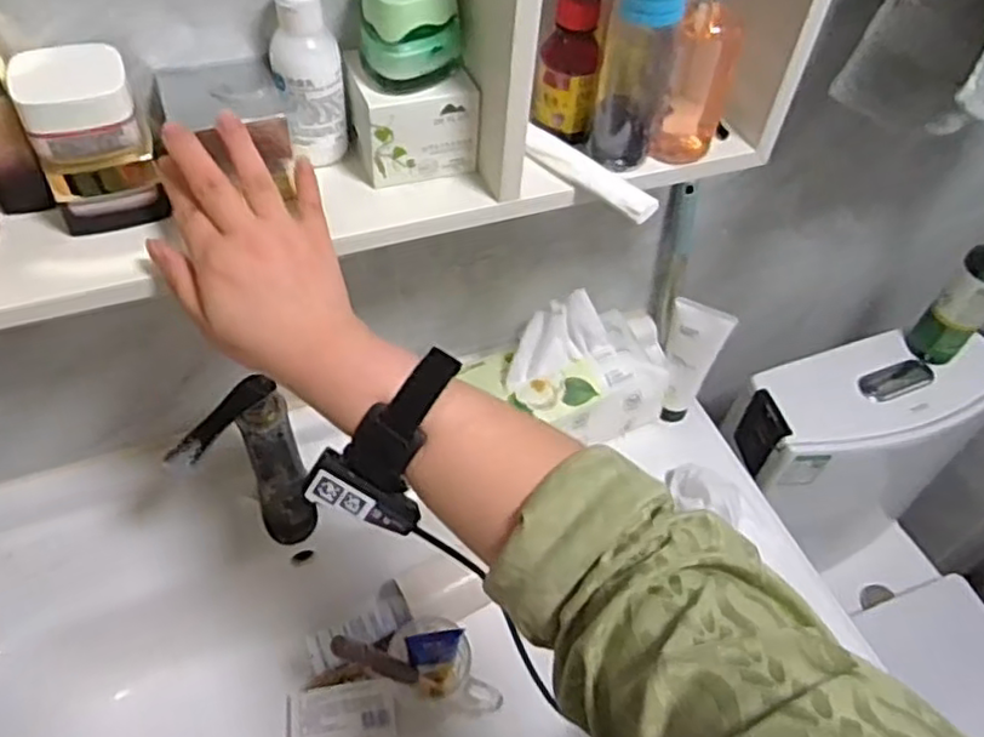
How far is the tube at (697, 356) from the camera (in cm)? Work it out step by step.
Endpoints: (707, 306), (665, 420)
Real span ≈ 12.4 cm
Span in the image = √((707 − 665)² + (420 − 306)²) = 121 px
Focal length ≈ 770 px
Distance = focal length × real span ÷ span in the image = 770 × 12.4 ÷ 121 = 78.9 cm
